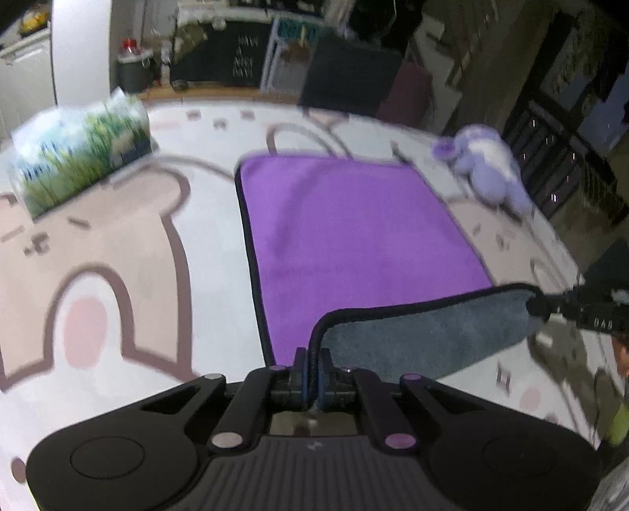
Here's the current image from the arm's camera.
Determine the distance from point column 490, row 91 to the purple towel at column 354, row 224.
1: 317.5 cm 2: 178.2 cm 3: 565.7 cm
1
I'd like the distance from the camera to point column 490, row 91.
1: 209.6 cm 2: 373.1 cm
1
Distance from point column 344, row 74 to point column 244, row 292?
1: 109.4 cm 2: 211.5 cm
1
